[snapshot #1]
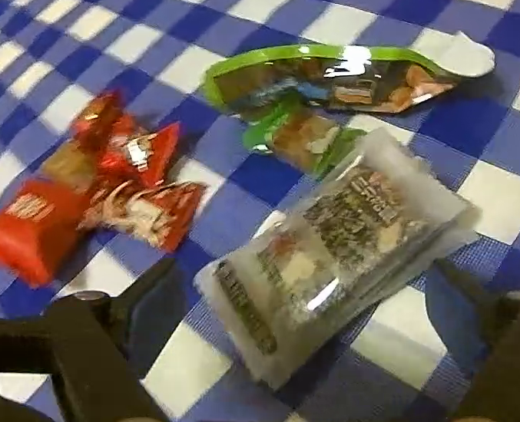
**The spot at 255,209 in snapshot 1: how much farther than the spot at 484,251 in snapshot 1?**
1.7 in.

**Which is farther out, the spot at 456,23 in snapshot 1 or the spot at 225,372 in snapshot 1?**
The spot at 456,23 in snapshot 1.

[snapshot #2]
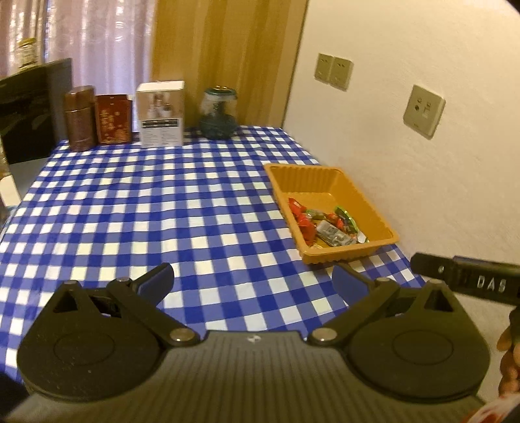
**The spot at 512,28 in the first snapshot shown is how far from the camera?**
8.7 in.

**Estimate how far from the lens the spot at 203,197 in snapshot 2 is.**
20.5 in.

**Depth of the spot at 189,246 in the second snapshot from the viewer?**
16.0 in.

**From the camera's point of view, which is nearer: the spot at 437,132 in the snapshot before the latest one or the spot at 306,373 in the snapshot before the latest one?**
The spot at 306,373 in the snapshot before the latest one.

